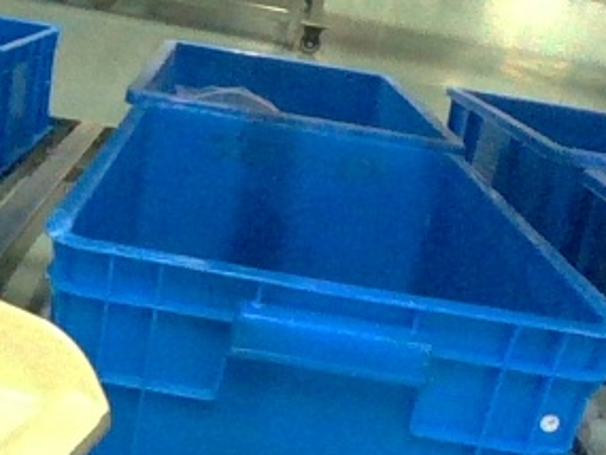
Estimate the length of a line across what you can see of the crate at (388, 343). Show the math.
Physical size ≈ 29.0 cm
Opposite edges: (51, 286), (600, 380)
Size in pixels = sqrt((600 - 51)^2 + (380 - 286)^2) = 557 px
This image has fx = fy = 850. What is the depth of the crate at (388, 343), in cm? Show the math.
Distance = focal length * physical size / size in pixels = 850 * 29.0 / 557 = 44.3 cm
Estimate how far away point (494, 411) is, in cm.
44.8
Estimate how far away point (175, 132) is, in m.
0.871
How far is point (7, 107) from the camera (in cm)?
103.0
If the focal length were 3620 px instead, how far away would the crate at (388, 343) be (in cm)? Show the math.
Distance = focal length * physical size / size in pixels = 3620 * 29.0 / 557 = 188.5 cm
